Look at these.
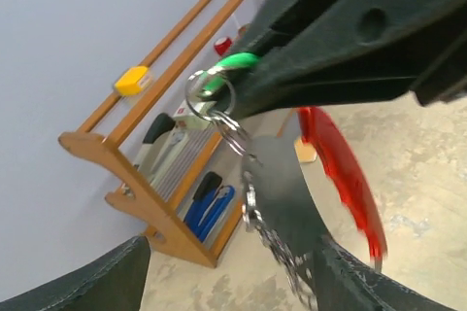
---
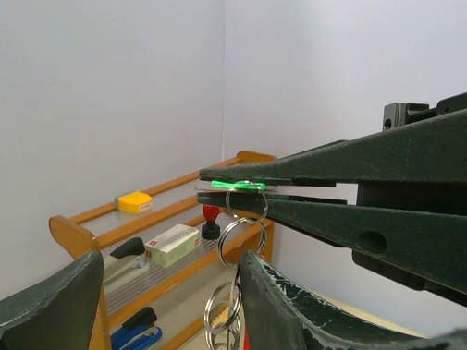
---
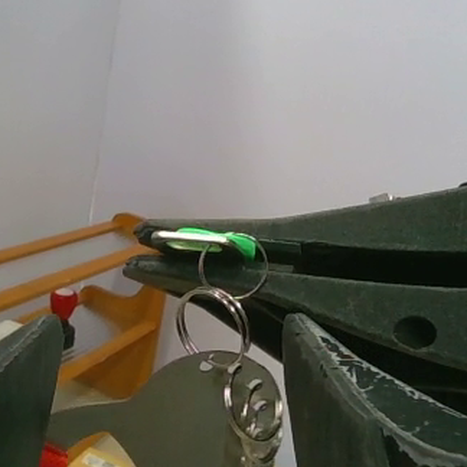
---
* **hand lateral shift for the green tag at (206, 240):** right: 1.0 centimeters
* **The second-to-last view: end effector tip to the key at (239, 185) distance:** 4.1 centimeters
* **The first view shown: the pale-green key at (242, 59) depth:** 12.7 centimeters
